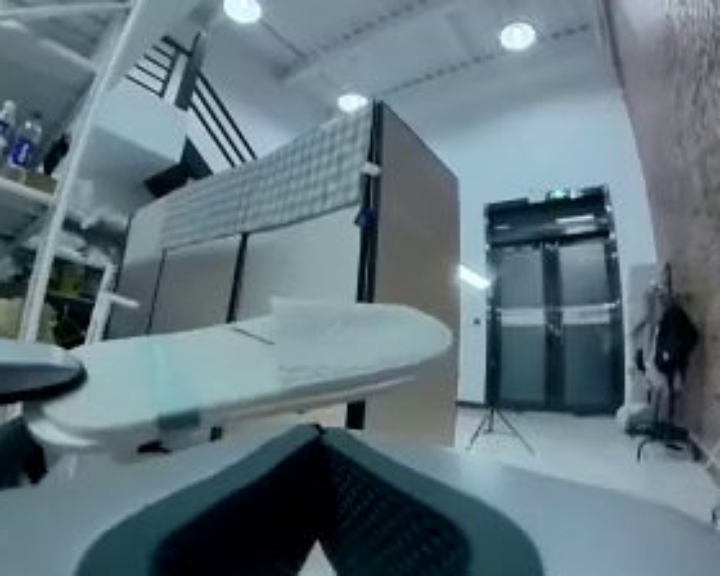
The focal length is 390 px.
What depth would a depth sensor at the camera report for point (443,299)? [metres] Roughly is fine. It's roughly 1.9 metres from the lens.
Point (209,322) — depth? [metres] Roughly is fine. Depth: 2.1 metres.
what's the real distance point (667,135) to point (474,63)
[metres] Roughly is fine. Best guess: 4.3 metres.
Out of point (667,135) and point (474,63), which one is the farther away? Point (474,63) is further.
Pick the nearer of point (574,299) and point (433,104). Point (574,299) is nearer.
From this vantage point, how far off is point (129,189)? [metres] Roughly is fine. It's roughly 4.0 metres from the lens.
